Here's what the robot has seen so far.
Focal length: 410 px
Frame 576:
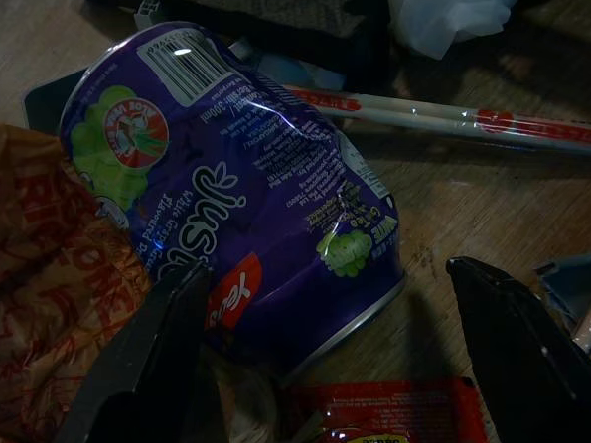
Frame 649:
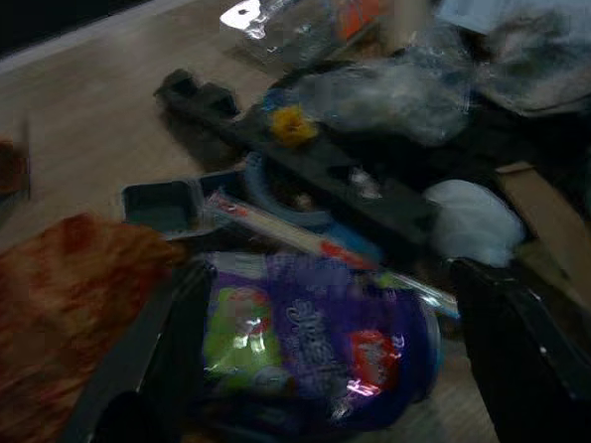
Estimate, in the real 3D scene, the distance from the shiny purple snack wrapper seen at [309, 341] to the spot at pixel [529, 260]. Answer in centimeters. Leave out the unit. 14.4
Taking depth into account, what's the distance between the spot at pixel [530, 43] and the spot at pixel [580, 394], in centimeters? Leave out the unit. 27.4
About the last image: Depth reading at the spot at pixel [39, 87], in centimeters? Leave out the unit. 36.5
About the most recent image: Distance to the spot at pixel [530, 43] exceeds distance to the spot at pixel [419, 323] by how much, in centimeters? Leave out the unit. 10.9
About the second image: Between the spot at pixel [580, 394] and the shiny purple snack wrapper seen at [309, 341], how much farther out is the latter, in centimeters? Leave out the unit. 9.1
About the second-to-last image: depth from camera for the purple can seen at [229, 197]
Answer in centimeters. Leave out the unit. 10.9
